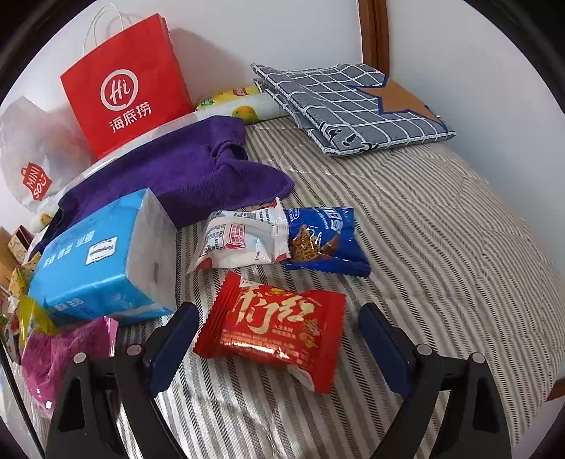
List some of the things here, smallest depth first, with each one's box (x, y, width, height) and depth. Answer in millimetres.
- red snack package: [194, 271, 152, 122], 93 mm
- white snack package: [186, 198, 104, 76], 136 mm
- blue snack package: [284, 207, 87, 70], 138 mm
- purple towel: [37, 116, 257, 135], 234 mm
- folded checkered cloth: [251, 64, 204, 91], 251 mm

